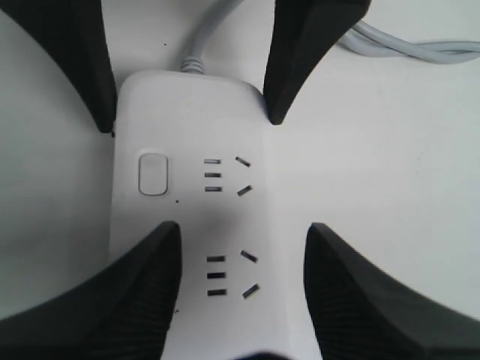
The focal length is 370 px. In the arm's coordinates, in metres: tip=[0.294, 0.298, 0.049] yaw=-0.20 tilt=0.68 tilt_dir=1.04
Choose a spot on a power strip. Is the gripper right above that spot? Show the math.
Power strip: pixel (190, 130)
Spot straight below the gripper: (219, 269)
Gap right in the image ≈ -0.015 m
Gap up in the image ≈ 0.060 m
Image right, in the arm's axes = (cos(yaw), sin(yaw)) = (cos(-0.20), sin(-0.20)) = (0.980, -0.199)
Image up, in the arm's axes = (-sin(yaw), cos(yaw)) = (0.199, 0.980)
Move = gap right * image right + gap up * image up = -0.015 * (0.980, -0.199) + 0.060 * (0.199, 0.980) = (-0.003, 0.062) m
Goal = tip + move = (0.294, 0.298) + (-0.003, 0.062) = (0.291, 0.360) m
Distance to move = sqrt((-0.003)^2 + 0.062^2) = 0.062 m
Lined up (within 0.02 m)? 0.062 >= 0.02, so no
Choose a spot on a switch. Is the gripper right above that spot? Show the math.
Switch: pixel (154, 164)
Spot straight below the gripper: (219, 269)
Gap right in the image ≈ -0.030 m
Gap up in the image ≈ 0.042 m
Image right, in the arm's axes = (cos(yaw), sin(yaw)) = (cos(-0.20), sin(-0.20)) = (0.980, -0.199)
Image up, in the arm's axes = (-sin(yaw), cos(yaw)) = (0.199, 0.980)
Move = gap right * image right + gap up * image up = -0.030 * (0.980, -0.199) + 0.042 * (0.199, 0.980) = (-0.021, 0.047) m
Goal = tip + move = (0.294, 0.298) + (-0.021, 0.047) = (0.273, 0.345) m
Distance to move = sqrt((-0.021)^2 + 0.047^2) = 0.051 m
Lined up (within 0.02 m)? 0.051 >= 0.02, so no
